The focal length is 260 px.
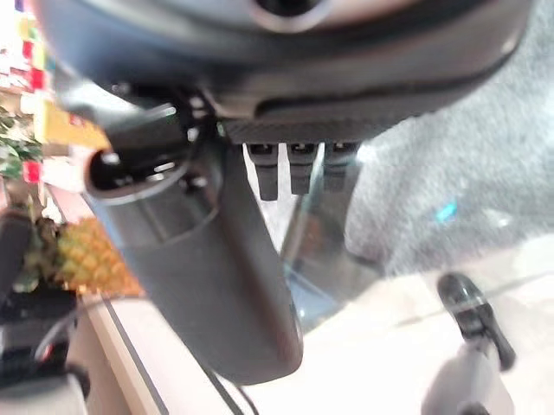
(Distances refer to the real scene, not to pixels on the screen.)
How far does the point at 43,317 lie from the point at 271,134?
267 millimetres

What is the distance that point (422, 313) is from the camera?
1.936 ft

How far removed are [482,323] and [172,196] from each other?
667mm

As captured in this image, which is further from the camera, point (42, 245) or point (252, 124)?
point (42, 245)

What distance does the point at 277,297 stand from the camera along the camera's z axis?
8.4cm

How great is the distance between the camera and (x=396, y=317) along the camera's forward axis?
2.050ft

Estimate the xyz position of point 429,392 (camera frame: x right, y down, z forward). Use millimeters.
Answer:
(206, 235, 344)

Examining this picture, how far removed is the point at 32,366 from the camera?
229mm

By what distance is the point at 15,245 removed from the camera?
0.210 metres

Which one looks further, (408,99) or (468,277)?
(468,277)

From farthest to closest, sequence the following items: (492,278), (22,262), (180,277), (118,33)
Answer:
(492,278)
(22,262)
(180,277)
(118,33)

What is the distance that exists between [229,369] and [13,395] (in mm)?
262

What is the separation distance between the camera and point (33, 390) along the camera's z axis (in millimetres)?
223

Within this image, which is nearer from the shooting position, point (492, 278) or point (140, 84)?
point (140, 84)

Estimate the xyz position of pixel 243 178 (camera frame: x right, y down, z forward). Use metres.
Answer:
(-0.008, -0.010, 0.070)

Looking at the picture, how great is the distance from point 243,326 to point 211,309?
0.042 feet

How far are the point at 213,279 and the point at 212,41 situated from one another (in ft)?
0.162

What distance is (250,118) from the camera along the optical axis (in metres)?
0.058

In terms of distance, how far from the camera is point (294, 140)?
0.073 meters

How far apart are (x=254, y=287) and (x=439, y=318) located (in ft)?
2.145

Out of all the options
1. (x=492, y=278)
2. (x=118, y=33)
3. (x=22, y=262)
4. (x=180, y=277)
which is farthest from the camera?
(x=492, y=278)

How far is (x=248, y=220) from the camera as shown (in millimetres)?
68

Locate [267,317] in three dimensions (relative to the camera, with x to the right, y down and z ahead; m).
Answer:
(-0.002, 0.032, 0.081)
